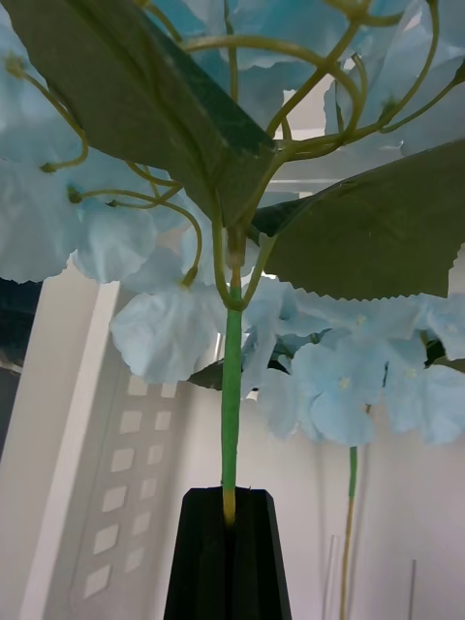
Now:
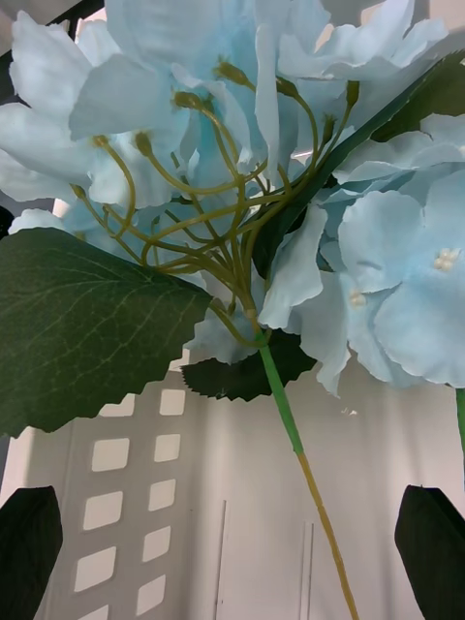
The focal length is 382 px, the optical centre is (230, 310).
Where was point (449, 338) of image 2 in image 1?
[347, 421]
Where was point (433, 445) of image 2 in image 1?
[336, 465]
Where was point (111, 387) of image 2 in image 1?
moved
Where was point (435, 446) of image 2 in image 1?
[337, 466]
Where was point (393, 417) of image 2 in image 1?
[314, 445]
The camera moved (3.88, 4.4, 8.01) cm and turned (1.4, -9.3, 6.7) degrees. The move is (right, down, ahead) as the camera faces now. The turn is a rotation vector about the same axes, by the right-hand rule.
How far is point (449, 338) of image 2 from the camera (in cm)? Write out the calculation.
In image 1: (347, 421)
Lens distortion: small
Without the rotation = (347, 421) rotated by (-1.4, 9.3, -6.7) degrees = (434, 420)
Disparity in y = 420 - 338 = 82 px
Pixels from centre = 420 - 310 = 110 px
Depth = (focal length * move down - pixels from centre * move ahead) / disparity = (382 * 4.4 - 110 * 8.01) / 82 = (1680.8 - 881.1) / 82 = 799.7 / 82 = 9.8 cm
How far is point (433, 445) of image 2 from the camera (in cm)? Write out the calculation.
In image 1: (336, 465)
Lens distortion: small
Without the rotation = (336, 465) rotated by (-1.4, 9.3, -6.7) degrees = (428, 468)
Disparity in y = 468 - 445 = 23 px
Pixels from centre = 468 - 310 = 158 px
Depth = (focal length * move down - pixels from centre * move ahead) / disparity = (382 * 4.4 - 158 * 8.01) / 23 = (1680.8 - 1265.58) / 23 = 415.22 / 23 = 18.1 cm
